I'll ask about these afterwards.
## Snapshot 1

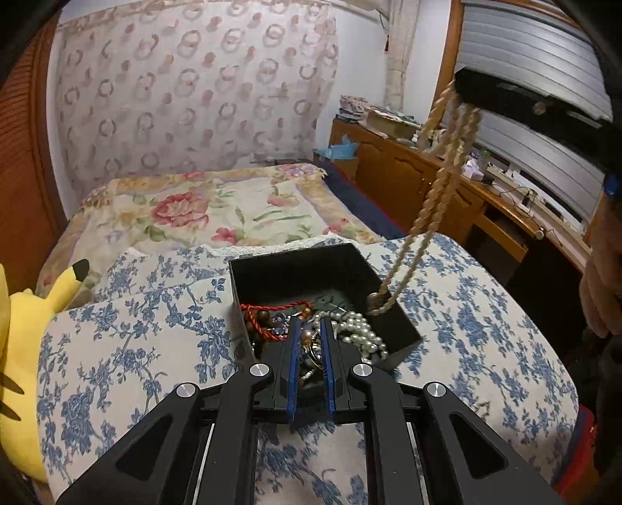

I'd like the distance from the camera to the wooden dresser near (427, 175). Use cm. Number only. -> 128.2
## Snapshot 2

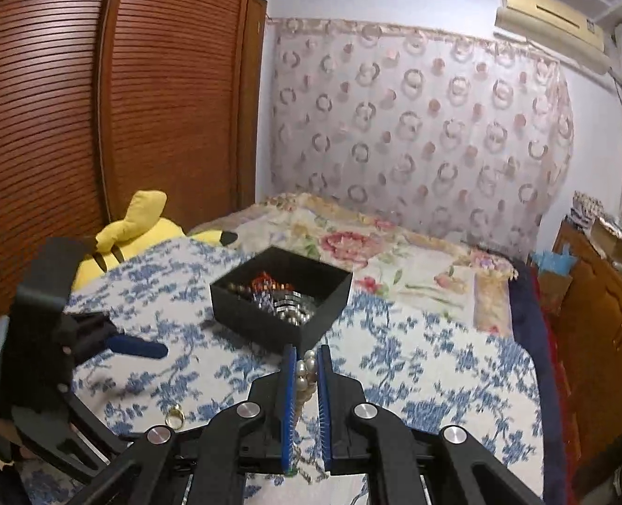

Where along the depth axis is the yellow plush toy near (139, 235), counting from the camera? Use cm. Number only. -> 69.5
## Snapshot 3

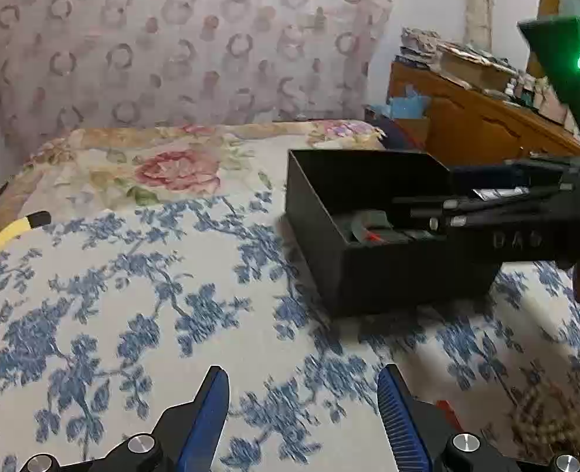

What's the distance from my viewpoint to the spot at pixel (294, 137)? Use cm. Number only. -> 127.5
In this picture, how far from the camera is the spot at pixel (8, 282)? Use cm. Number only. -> 21.6
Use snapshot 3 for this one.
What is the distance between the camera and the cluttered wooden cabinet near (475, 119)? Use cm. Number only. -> 152.7
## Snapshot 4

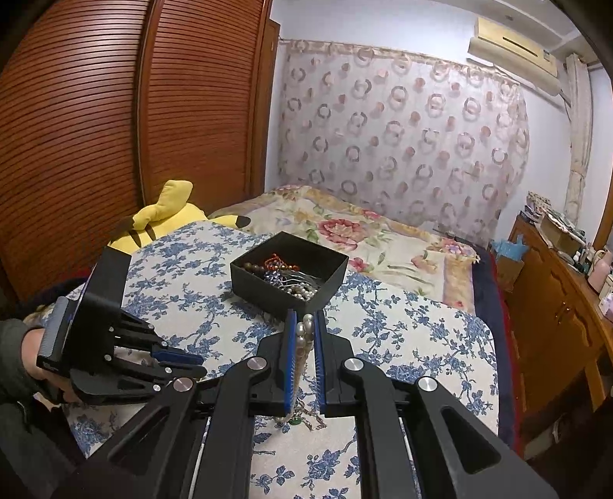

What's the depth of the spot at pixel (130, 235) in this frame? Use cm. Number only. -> 58.1
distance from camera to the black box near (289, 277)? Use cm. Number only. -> 35.6
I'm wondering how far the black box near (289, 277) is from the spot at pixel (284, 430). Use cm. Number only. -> 21.9
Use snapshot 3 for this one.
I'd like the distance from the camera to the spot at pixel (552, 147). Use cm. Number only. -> 114.5
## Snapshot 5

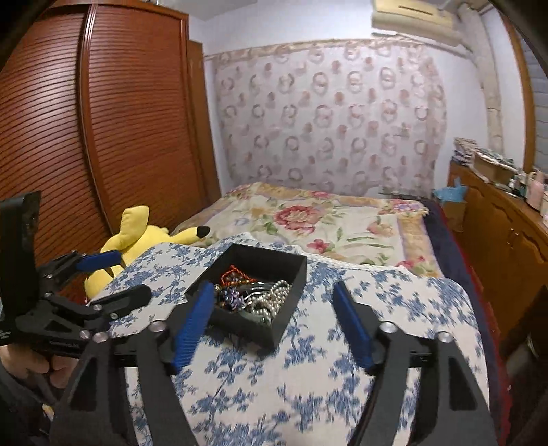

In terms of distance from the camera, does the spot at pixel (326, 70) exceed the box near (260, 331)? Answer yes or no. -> Yes.
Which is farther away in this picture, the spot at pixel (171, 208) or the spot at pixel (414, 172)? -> spot at pixel (414, 172)
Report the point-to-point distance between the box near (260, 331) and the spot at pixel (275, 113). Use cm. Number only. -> 204.8
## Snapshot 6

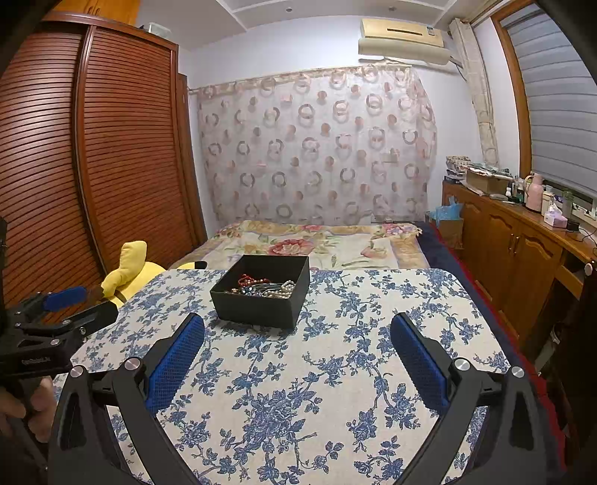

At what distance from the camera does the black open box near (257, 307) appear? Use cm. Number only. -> 31.4
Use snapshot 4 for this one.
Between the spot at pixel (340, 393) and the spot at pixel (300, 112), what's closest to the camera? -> spot at pixel (340, 393)
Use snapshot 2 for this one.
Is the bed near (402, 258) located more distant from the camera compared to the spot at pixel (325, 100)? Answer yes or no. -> No.
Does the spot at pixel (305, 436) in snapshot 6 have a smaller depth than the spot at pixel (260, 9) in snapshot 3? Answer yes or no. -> Yes.
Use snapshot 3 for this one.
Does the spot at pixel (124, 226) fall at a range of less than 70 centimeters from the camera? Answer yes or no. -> Yes.
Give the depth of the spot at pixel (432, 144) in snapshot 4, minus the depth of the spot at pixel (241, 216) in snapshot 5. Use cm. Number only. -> 48.4
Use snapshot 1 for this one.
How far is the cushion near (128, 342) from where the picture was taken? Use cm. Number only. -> 17.6
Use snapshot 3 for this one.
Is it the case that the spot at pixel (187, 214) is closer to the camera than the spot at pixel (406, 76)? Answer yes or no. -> Yes.
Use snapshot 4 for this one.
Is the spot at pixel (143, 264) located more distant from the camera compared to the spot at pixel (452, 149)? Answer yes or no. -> No.
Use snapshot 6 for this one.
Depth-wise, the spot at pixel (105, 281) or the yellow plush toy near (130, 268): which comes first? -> spot at pixel (105, 281)
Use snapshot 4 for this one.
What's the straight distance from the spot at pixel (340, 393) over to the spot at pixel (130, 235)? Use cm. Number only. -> 75.7
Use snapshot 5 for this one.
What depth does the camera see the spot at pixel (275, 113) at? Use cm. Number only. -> 182.8
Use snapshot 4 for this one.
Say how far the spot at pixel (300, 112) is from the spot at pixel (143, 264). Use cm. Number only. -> 211.7
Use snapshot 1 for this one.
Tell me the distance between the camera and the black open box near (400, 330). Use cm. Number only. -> 19.3
